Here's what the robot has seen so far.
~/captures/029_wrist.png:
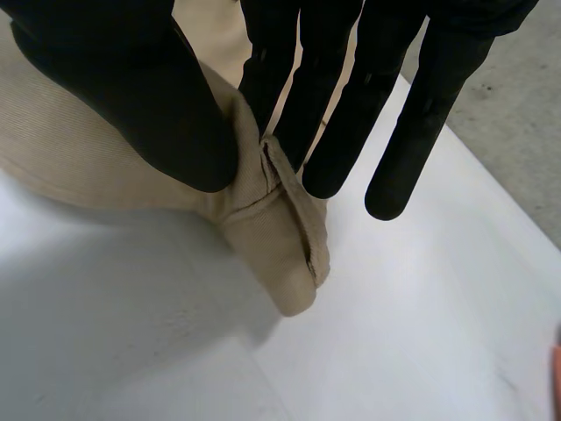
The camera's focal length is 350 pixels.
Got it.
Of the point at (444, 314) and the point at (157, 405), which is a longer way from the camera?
point at (444, 314)
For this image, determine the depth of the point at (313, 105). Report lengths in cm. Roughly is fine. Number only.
14
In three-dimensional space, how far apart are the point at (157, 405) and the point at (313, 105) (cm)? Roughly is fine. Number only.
12
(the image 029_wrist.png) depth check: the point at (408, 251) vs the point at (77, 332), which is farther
point at (408, 251)
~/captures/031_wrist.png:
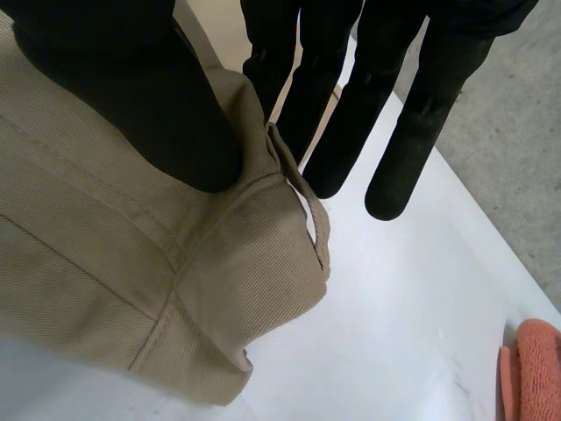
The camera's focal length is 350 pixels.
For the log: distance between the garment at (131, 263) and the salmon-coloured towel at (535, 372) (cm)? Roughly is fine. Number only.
33
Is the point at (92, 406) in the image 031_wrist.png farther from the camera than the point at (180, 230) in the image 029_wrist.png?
No
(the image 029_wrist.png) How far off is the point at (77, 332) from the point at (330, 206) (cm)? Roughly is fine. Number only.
16
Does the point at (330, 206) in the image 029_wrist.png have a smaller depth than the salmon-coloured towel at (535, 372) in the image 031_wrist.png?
Yes
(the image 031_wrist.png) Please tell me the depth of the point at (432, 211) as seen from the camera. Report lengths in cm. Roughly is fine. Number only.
41
